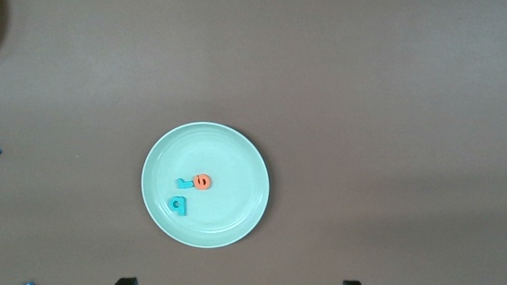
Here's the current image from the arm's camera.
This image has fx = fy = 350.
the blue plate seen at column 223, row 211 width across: 19.8 centimeters.
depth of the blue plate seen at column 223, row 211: 55.9 centimeters.
